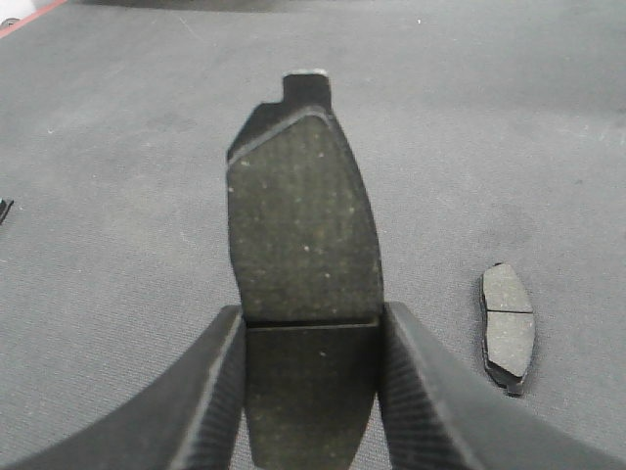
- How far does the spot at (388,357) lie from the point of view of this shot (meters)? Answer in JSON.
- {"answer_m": 0.113}
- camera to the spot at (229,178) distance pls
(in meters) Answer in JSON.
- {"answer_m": 0.108}
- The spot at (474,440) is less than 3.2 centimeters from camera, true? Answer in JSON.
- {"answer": false}
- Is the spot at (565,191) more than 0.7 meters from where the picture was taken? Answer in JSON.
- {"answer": false}
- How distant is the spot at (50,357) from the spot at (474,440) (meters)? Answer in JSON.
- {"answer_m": 0.415}
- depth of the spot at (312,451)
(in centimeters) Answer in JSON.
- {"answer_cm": 12.8}
